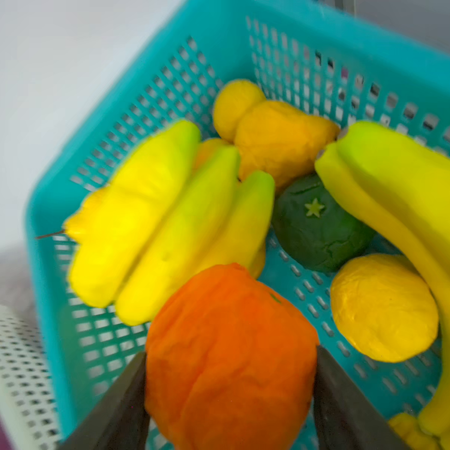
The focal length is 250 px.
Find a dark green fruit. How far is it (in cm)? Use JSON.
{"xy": [317, 226], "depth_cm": 15.6}
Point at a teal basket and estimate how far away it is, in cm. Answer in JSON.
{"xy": [48, 195], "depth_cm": 23.0}
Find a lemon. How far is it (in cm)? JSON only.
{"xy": [383, 308], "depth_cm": 13.6}
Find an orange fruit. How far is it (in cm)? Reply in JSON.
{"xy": [224, 311], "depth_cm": 8.5}
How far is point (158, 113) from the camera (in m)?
0.237
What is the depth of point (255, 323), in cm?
8.3
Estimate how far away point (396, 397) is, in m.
0.158
